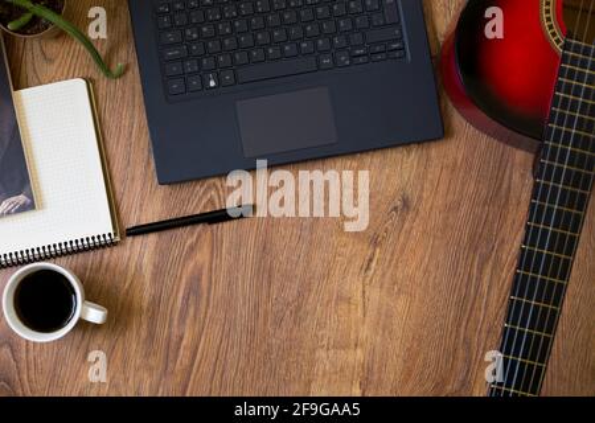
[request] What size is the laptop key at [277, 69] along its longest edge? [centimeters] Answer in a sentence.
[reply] The actual length of the laptop key at [277, 69] is close to 8.8 cm.
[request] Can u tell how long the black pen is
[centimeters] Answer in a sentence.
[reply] The object referred to as the black pen is roughly 14.4 cm long.
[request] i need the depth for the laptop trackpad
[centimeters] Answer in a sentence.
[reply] The camera sees the laptop trackpad at a depth of 119.5 cm.
